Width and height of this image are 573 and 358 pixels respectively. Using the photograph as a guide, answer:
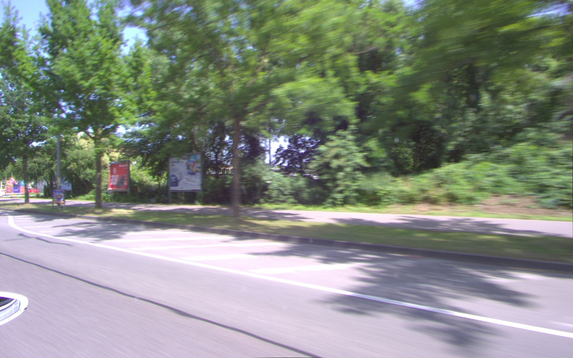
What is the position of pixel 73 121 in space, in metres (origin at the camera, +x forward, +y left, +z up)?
(13.62, 9.89, 2.80)

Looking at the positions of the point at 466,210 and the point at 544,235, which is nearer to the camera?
the point at 544,235

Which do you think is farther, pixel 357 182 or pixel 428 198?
pixel 357 182

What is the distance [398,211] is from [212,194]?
11.9 m

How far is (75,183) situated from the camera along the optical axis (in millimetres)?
34657

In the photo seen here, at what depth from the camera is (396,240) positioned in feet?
24.6

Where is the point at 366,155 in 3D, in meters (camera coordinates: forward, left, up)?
(15.43, -4.21, 1.48)

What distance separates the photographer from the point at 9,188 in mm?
54242

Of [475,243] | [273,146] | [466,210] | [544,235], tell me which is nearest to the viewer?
[475,243]

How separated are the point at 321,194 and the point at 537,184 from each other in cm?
922

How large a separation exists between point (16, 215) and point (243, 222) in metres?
13.1

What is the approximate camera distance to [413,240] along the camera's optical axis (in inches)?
290

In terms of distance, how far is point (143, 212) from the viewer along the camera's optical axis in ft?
48.5

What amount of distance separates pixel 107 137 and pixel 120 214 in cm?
361

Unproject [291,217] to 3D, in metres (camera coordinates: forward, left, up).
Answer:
(12.27, -0.18, -1.32)

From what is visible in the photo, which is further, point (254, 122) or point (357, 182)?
point (254, 122)

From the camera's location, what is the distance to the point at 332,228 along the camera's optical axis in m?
9.52

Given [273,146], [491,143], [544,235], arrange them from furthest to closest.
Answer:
[273,146]
[491,143]
[544,235]

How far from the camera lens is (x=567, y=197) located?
10.6m

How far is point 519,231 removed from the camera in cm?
832

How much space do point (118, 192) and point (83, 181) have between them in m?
9.27

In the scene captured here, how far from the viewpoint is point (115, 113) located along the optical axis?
14126mm

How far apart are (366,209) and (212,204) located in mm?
10082
